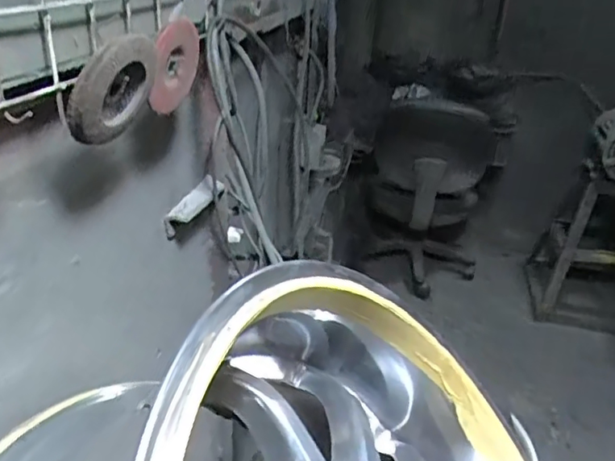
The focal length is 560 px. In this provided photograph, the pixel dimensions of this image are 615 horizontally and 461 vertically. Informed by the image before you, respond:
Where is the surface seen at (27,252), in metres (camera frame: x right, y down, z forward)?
(-0.246, 0.019, 0.495)

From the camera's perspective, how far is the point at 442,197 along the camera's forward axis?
187.6 cm

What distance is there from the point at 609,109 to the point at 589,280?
58.4cm

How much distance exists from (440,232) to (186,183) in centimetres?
143.7

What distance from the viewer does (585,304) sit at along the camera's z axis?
75.39 inches

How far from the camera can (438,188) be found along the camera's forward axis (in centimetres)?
183.7

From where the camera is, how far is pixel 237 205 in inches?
33.33

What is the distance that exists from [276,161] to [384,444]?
754 millimetres

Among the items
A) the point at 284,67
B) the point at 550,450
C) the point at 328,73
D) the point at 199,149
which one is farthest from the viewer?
the point at 550,450

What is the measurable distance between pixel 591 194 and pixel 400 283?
0.651 metres

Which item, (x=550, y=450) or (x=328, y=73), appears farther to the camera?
(x=550, y=450)

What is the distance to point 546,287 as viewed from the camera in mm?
1906

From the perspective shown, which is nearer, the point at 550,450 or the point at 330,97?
the point at 330,97

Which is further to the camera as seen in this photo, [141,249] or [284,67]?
[284,67]

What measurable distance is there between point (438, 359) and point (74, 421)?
0.314 m

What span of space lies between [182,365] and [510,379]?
1562mm

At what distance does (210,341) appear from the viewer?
0.994 ft

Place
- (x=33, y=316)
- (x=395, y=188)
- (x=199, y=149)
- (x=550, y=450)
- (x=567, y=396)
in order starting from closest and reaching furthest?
(x=33, y=316), (x=199, y=149), (x=550, y=450), (x=567, y=396), (x=395, y=188)

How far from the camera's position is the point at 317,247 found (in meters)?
1.574

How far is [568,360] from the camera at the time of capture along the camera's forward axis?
1825 millimetres

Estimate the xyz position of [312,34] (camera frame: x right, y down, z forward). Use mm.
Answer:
(10, -410, 1180)

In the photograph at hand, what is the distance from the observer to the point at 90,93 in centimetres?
42.8

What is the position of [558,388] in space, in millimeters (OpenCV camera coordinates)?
(743, 468, 1668)
